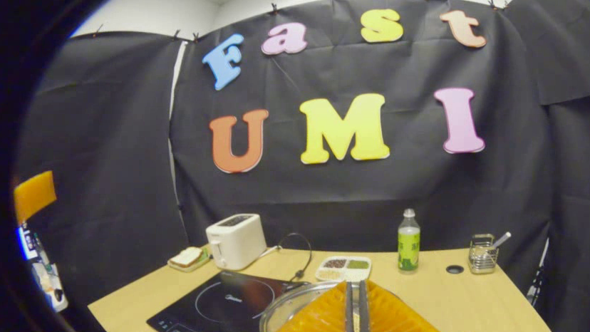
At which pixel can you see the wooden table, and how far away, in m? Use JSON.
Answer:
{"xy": [499, 316], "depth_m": 0.219}

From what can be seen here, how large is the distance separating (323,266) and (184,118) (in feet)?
3.491

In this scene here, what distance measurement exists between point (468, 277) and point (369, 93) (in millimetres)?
822

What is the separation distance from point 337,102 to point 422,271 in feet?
2.524

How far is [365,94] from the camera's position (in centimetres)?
85.2

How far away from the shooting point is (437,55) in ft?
2.350

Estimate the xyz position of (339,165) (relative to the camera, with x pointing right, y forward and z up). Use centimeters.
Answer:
(17.3, 88.5, 0.2)

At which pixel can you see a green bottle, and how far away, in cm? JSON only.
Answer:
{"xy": [408, 243], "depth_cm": 52.2}

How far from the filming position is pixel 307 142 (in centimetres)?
94.1

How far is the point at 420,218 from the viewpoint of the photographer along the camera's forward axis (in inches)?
29.83

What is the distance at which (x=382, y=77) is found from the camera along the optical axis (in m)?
0.825

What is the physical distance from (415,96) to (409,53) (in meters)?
0.237

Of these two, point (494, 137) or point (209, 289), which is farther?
point (494, 137)

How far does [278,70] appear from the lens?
3.270 ft

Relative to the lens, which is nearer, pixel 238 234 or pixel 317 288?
pixel 317 288

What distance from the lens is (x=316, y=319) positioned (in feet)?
0.284

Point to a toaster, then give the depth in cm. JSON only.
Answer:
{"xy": [236, 241], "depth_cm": 68.5}

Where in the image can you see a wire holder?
[482, 253]

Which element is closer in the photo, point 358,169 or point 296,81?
point 358,169

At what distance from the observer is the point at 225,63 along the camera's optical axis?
3.491 feet

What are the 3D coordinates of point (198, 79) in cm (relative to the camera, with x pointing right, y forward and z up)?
(-56.2, 110.8, 54.6)
